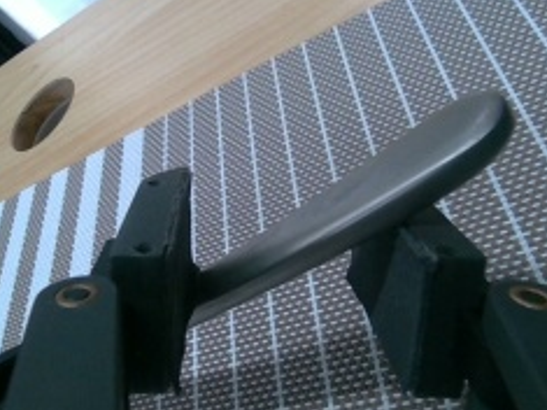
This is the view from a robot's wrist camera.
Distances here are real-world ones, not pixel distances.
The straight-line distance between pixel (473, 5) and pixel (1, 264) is 21.4cm.
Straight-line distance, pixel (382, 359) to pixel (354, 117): 7.4cm.
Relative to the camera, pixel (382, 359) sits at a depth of 12.1cm.
